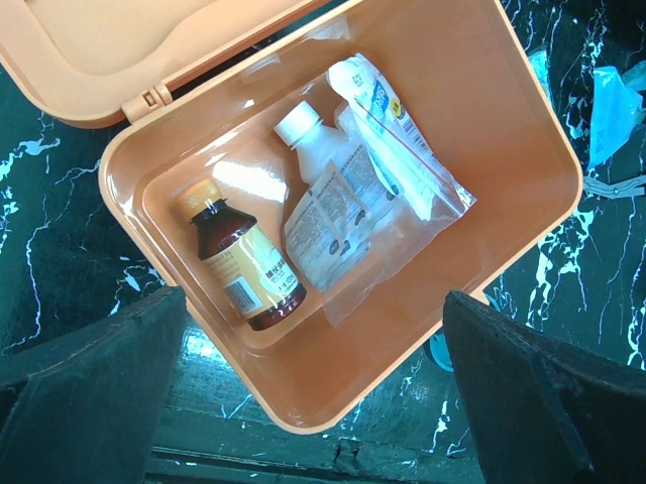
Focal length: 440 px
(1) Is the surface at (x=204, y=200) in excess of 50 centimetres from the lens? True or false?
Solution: false
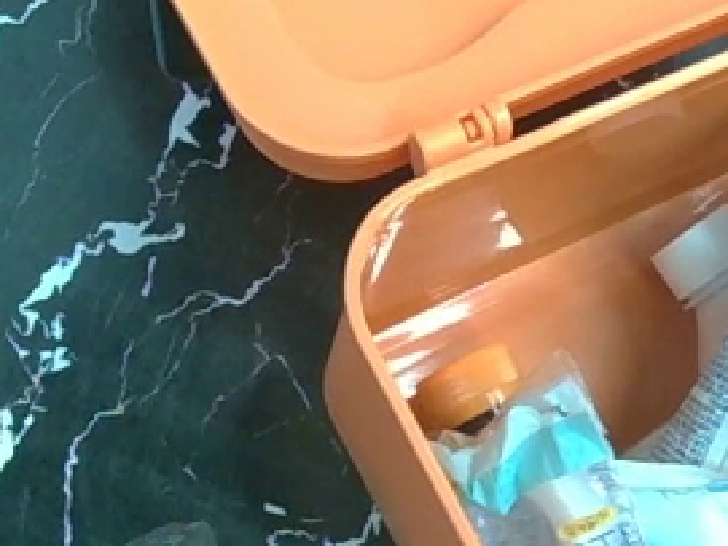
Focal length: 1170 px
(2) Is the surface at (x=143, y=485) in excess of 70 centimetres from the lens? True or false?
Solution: false
